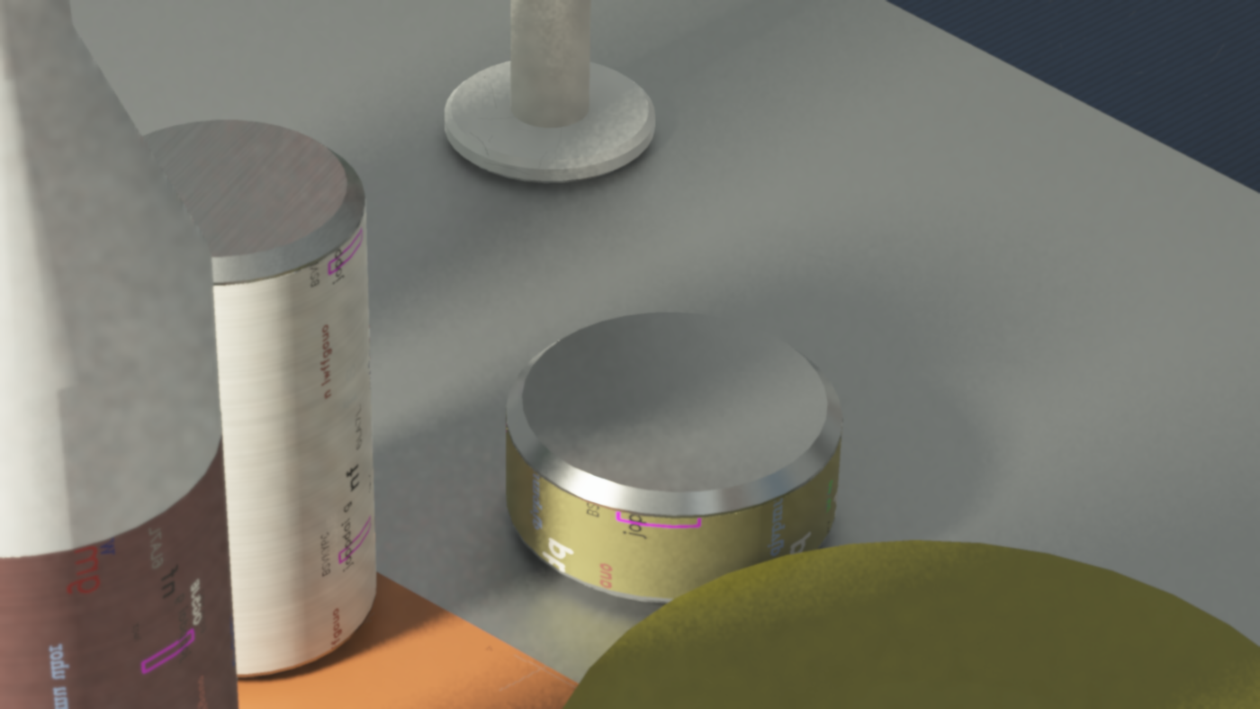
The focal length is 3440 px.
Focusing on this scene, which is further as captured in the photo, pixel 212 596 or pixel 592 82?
pixel 592 82

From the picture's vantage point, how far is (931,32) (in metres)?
1.090

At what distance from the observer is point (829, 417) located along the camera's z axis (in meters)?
0.863

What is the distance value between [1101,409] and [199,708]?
0.334 m

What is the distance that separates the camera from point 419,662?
2.740ft

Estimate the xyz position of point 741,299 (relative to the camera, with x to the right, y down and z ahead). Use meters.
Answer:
(0.031, -0.016, 0.966)

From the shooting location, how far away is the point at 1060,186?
1017 millimetres

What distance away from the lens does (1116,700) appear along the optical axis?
819 mm

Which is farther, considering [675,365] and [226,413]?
[675,365]

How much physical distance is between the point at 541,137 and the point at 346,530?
0.232 m

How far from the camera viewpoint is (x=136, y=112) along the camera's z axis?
1.040m

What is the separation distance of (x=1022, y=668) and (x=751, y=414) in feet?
0.310

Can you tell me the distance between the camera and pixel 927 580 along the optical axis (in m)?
0.845

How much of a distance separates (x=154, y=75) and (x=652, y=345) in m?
0.245

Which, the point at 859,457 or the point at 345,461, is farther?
the point at 859,457

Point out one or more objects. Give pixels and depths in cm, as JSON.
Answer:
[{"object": "can", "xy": [670, 453], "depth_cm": 84.9}]

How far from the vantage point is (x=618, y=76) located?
1.048m

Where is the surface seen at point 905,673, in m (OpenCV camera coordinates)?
(0.066, 0.077, 0.828)
